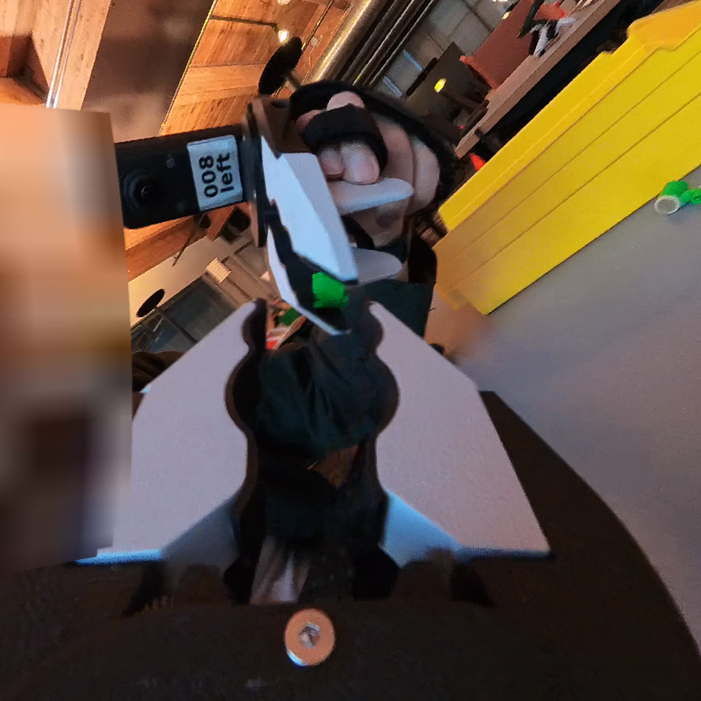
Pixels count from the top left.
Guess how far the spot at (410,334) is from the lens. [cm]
11.6 cm
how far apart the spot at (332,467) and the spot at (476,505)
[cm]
46.1 cm
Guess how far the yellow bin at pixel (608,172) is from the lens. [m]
0.386 m
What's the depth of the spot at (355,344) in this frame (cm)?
39.4 cm
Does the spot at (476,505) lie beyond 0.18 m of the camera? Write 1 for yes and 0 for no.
0
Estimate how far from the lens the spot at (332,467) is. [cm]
51.6 cm
